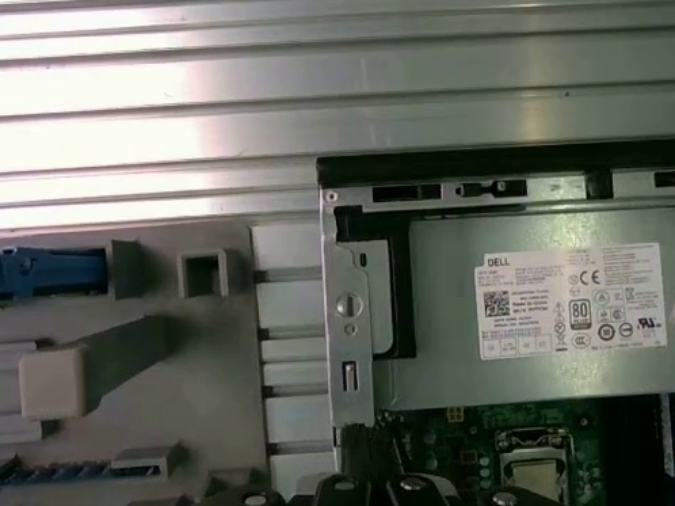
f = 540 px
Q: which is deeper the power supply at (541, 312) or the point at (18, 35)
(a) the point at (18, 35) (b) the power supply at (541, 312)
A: a
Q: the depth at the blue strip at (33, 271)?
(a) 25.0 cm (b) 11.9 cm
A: a
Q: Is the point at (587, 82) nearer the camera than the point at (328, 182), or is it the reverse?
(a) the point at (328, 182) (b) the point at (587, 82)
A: a
